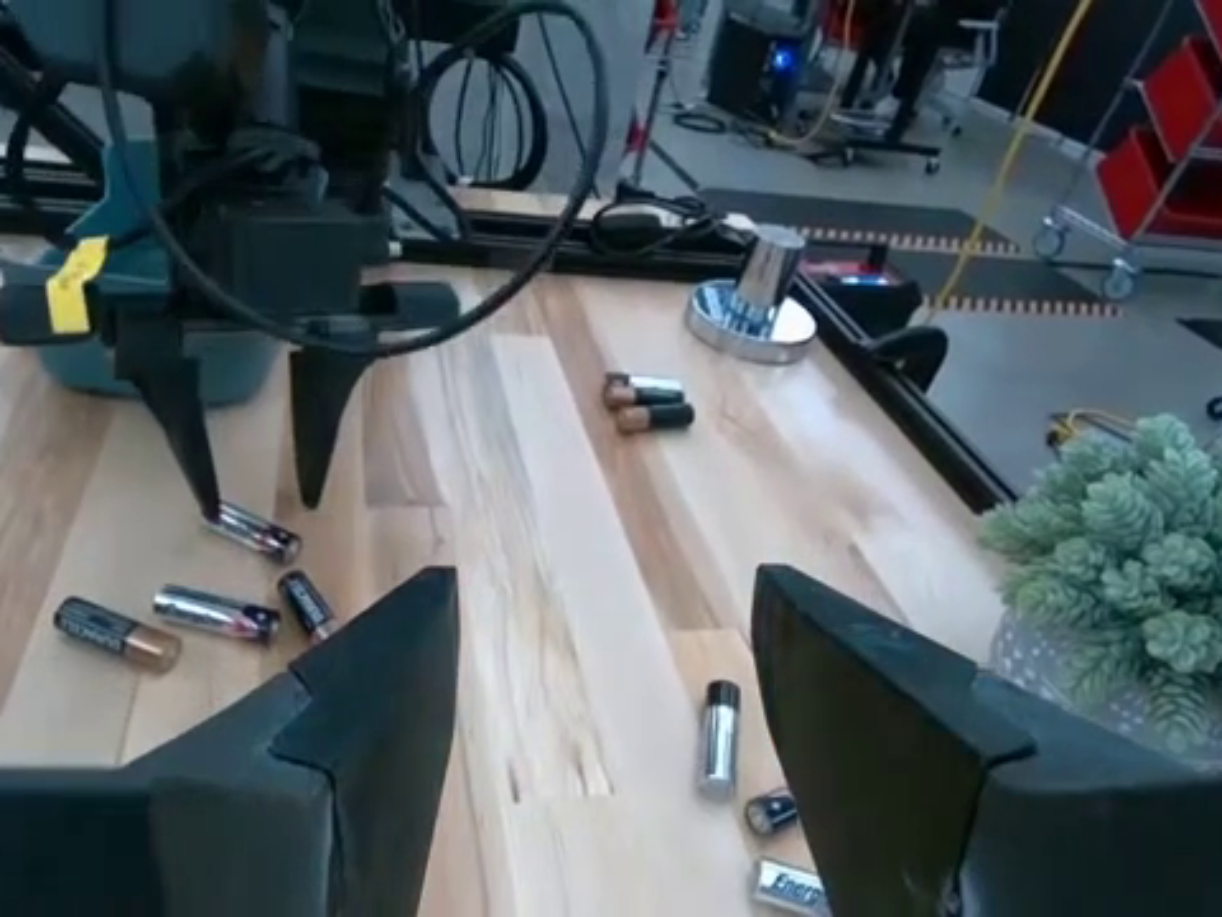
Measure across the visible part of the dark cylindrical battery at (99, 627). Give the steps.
Real size: about 5.1 cm
Edge pixels: (57, 611), (176, 658)
Apparent size = sqrt((176 - 57)^2 + (658 - 611)^2) = 128 px
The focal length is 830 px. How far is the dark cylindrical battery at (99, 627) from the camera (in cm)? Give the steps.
Distance = focal length * real size / apparent size = 830 * 5.1 / 128 = 33.1 cm
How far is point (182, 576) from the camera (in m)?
0.36
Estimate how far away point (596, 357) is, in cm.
57.3
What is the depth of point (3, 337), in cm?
28.4
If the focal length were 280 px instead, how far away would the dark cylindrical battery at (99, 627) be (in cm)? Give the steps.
Distance = focal length * real size / apparent size = 280 * 5.1 / 128 = 11.2 cm
